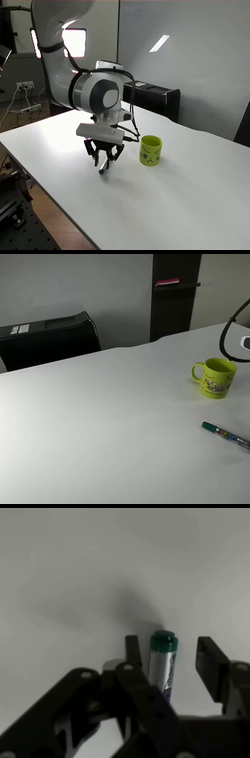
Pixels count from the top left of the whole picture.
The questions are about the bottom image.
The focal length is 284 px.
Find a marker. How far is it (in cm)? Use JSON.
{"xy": [162, 662], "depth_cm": 19.3}
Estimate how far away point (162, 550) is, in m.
0.193
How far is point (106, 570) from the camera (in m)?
0.195
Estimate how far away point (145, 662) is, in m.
0.214
